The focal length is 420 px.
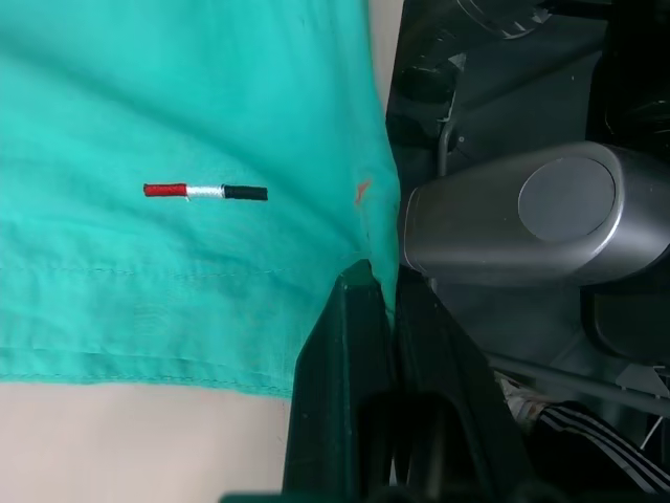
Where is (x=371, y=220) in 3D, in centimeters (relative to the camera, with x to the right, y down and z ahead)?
(0.7, -0.6, 7.8)

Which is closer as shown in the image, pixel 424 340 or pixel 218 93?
pixel 424 340

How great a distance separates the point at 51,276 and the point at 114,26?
82mm

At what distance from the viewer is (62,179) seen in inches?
4.88

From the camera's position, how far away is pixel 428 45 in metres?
0.478

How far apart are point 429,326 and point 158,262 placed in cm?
8.4

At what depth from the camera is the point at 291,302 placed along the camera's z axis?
111 mm

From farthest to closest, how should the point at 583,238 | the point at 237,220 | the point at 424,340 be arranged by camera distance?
the point at 583,238 → the point at 237,220 → the point at 424,340

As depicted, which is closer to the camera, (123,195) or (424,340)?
(424,340)

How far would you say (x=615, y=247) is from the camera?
9.13 inches

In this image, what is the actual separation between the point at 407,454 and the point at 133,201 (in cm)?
10.2

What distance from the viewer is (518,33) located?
0.438 meters

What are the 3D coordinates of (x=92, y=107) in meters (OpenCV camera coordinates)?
(-0.075, -0.046, 0.128)

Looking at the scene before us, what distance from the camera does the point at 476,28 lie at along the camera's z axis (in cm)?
42.9

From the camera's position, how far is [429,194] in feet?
1.123

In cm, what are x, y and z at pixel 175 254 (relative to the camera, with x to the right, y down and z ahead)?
(-4.5, 0.0, 11.7)

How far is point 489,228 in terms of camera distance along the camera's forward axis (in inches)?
11.09

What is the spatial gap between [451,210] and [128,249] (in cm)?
24.6

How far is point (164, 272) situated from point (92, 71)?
0.232 feet

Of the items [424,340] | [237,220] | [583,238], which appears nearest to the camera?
[424,340]

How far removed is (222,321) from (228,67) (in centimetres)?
7.9

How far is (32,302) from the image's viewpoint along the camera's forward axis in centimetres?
12.0

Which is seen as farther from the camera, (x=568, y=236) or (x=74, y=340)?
(x=568, y=236)
